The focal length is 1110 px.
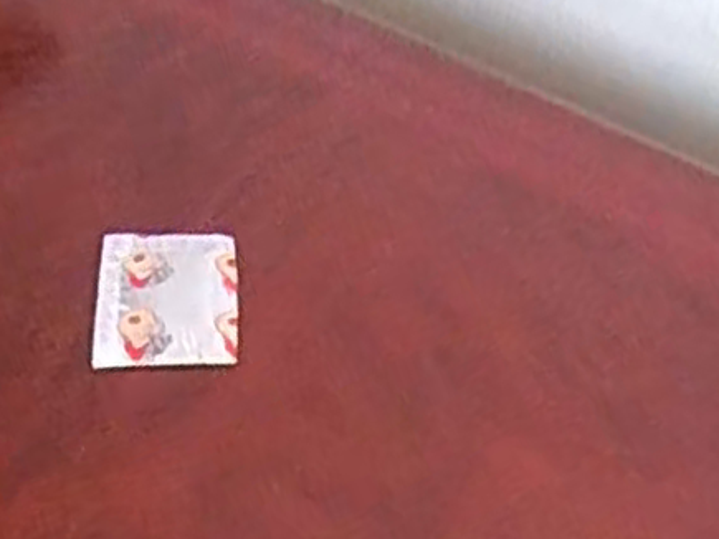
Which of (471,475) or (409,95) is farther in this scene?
(409,95)

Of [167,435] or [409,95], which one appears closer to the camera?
[167,435]

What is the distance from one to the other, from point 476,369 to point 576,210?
8.6 cm

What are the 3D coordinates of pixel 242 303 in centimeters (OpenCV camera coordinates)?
(-3.7, 1.1, 35.4)

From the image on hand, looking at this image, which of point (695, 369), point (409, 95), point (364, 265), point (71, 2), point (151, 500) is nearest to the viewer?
point (151, 500)

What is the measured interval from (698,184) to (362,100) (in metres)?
0.137

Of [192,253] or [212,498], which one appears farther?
[192,253]

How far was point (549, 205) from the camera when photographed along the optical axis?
403mm

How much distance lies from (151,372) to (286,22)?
227mm

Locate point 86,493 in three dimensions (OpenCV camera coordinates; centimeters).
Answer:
(-7.3, 6.0, 29.8)

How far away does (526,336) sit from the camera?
352 mm

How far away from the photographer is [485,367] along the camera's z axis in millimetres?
343

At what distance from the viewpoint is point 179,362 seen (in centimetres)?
33.4

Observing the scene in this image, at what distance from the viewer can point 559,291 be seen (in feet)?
1.200

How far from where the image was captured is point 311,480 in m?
0.307

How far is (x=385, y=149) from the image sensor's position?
1.398 ft

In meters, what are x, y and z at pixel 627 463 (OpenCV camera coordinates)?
(0.076, 0.055, 0.311)

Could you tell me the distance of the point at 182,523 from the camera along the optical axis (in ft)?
0.960

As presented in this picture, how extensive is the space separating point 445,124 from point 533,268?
0.289 ft

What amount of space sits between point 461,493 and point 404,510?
1.8 centimetres

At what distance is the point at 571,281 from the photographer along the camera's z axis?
369 mm

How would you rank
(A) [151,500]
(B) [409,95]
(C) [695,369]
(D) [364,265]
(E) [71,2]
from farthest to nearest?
(E) [71,2] → (B) [409,95] → (D) [364,265] → (C) [695,369] → (A) [151,500]

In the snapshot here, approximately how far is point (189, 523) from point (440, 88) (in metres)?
0.231
